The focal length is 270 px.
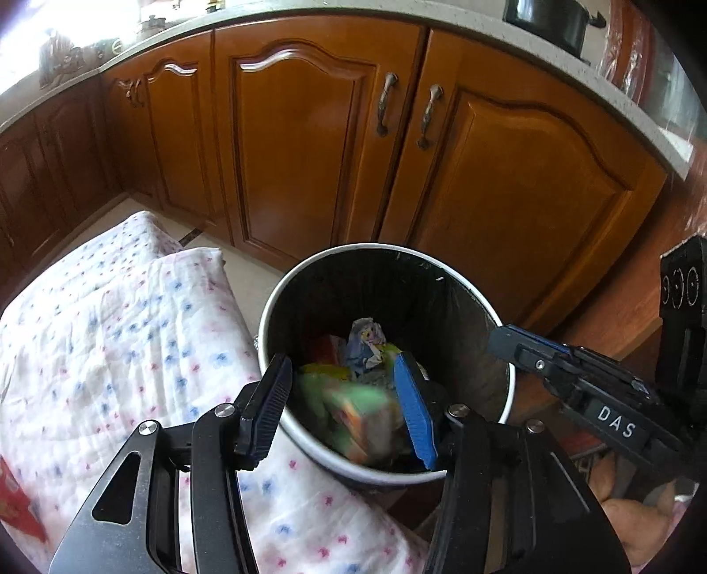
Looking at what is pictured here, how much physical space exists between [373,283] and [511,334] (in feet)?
0.511

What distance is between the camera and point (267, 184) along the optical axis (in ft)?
1.940

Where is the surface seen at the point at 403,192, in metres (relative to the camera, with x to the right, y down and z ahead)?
(0.112, -0.173, 0.454)

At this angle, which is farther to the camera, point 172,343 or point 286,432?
point 172,343

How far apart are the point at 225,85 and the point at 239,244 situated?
0.494 m

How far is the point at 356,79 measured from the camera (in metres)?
0.339

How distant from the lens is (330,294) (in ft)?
0.830

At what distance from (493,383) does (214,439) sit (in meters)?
0.214

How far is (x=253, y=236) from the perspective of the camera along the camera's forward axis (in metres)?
0.757

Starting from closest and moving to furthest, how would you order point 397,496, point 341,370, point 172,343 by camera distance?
point 172,343
point 341,370
point 397,496

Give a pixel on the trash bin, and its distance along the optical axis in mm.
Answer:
[494, 318], 213 mm

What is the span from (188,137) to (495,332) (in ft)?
2.708

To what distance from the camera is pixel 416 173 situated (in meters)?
0.417

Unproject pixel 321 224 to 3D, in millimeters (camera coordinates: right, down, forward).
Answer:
(-42, -148, 598)

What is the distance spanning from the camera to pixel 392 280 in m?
0.265

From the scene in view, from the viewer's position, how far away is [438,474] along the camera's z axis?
0.122 m

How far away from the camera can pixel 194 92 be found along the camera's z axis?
18.68 inches

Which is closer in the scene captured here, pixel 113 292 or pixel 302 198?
pixel 113 292

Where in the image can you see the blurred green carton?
(358, 410)
